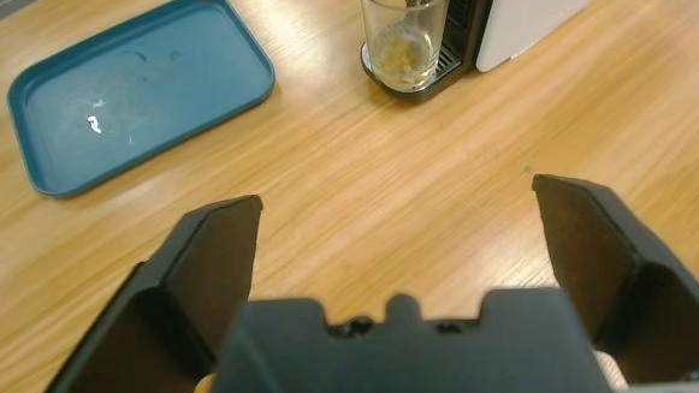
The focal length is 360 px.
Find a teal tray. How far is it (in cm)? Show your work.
Pixel: (138, 91)
Edges: (20, 147), (250, 32)
Span in pixels = √((250 − 20)² + (147 − 32)²) = 257 px
Real span ≈ 24.3 cm
Distance = focal length × real span ÷ span in pixels = 360 × 24.3 ÷ 257 = 34.0 cm
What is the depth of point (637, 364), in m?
0.076
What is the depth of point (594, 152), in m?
0.339
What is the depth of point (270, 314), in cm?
5.4
